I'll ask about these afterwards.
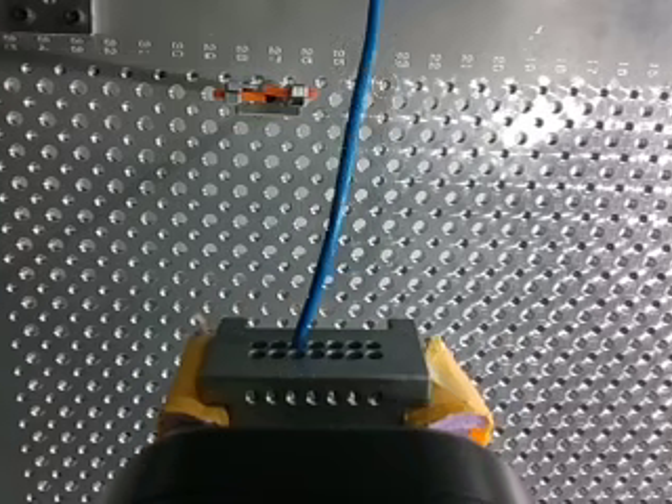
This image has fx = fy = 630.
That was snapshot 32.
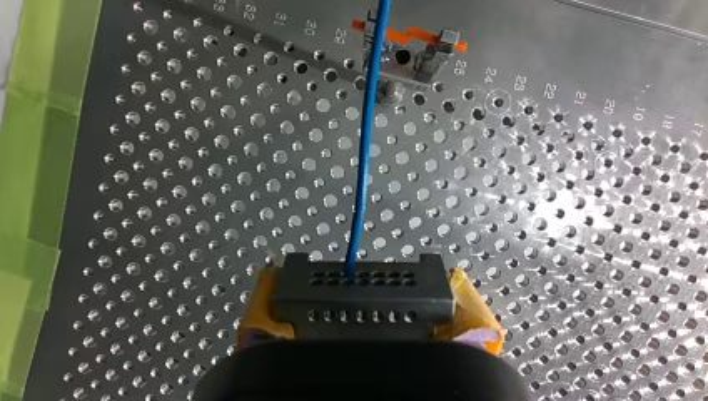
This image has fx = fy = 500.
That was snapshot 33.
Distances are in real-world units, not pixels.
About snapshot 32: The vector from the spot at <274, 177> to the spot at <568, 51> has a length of 7.9 in.
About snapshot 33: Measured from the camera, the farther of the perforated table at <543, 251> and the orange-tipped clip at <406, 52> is the perforated table.
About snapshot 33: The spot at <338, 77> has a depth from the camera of 12.9 in.
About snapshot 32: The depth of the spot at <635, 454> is 19.0 in.
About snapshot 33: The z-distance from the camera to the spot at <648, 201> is 13.2 in.
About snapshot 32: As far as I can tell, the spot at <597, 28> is 16.0 in from the camera.
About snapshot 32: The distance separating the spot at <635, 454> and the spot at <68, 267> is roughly 17.0 in.
